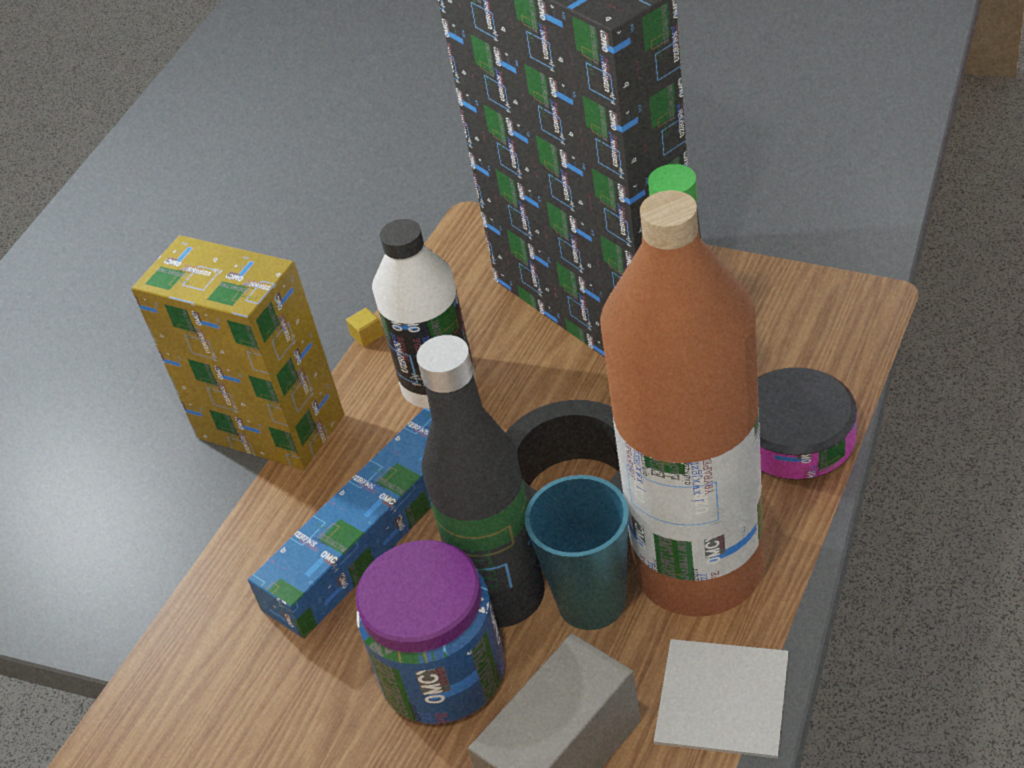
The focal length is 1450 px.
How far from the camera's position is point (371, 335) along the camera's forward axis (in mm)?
1188

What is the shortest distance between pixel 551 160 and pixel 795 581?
1.114 feet

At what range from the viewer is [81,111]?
8.855 feet

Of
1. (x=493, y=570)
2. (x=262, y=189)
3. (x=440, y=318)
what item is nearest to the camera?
(x=493, y=570)

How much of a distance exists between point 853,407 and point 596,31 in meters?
0.33

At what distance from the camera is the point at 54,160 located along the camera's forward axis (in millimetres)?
2598

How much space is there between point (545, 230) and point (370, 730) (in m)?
0.40

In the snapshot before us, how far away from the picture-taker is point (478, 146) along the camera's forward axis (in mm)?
1113

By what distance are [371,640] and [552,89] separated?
1.262ft

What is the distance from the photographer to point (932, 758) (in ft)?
5.10

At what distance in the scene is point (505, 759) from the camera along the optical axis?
33.10 inches

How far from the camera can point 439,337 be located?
2.774ft

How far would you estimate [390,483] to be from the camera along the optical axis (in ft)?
3.38

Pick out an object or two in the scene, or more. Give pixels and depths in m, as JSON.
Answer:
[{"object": "can", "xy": [804, 423], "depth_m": 1.020}, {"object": "cube", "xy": [365, 327], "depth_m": 1.180}]

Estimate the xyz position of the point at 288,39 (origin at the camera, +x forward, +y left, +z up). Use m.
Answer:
(1.548, 0.238, 0.367)

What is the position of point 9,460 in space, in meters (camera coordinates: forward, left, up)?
(1.159, 0.401, -0.061)

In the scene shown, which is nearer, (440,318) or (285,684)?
(285,684)
